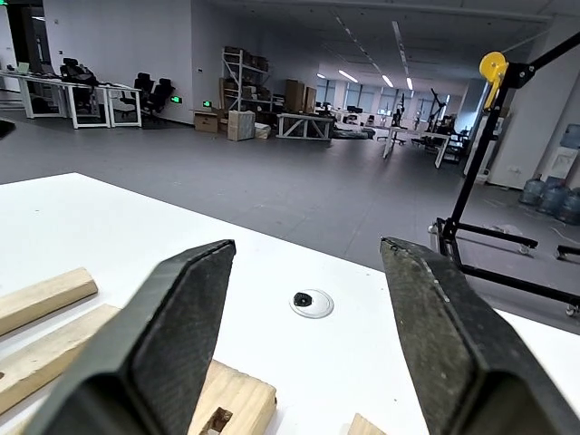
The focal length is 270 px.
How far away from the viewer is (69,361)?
0.247m

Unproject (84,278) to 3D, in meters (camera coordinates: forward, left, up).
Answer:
(0.338, 0.259, -0.059)

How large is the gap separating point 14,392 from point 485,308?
32.4 cm

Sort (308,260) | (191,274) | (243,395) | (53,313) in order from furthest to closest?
(308,260), (53,313), (243,395), (191,274)

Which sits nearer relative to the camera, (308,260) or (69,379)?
(69,379)

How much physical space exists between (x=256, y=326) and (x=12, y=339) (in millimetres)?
245

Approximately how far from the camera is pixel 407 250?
0.080 m

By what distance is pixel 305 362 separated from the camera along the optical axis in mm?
287

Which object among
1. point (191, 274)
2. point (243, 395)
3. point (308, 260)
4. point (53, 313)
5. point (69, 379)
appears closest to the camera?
point (69, 379)

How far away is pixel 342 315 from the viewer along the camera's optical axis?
35.7cm

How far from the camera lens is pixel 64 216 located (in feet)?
1.715

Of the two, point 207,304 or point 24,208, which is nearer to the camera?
point 207,304

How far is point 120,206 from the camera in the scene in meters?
0.589

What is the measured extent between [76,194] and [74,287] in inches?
15.94

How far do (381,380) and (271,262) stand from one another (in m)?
0.237

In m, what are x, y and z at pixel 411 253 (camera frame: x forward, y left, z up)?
(0.078, -0.033, -0.006)

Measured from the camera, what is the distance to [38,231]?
46.2cm

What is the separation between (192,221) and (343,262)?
1.017ft

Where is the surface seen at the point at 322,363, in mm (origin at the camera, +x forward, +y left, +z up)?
(288, -27, -139)

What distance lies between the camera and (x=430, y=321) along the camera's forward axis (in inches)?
2.58

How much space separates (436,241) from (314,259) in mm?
2108

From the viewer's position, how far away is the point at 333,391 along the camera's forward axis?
262 mm

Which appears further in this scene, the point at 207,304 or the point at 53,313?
the point at 53,313
